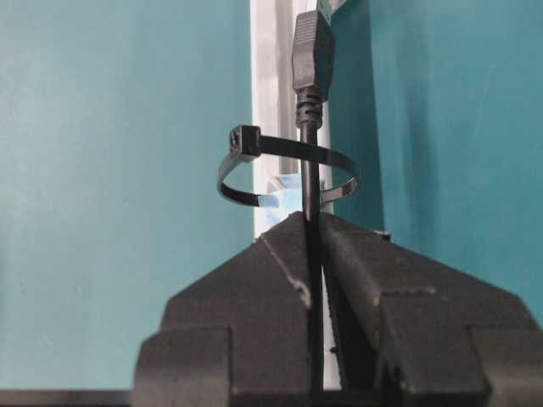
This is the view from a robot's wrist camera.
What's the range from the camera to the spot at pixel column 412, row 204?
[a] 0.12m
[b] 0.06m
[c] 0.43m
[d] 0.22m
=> d
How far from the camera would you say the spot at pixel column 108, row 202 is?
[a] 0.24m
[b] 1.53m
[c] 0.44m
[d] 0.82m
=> a
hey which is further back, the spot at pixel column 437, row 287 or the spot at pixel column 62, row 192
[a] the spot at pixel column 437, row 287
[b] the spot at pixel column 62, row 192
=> b
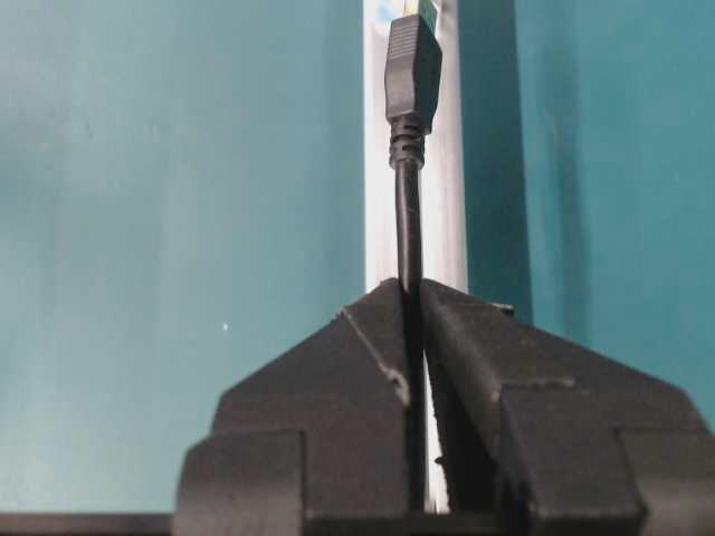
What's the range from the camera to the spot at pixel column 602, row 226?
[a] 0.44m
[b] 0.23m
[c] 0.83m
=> b
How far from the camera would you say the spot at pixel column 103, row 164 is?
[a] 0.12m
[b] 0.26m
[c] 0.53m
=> b
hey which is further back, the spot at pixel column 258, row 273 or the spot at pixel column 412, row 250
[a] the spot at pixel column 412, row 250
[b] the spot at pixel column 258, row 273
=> b
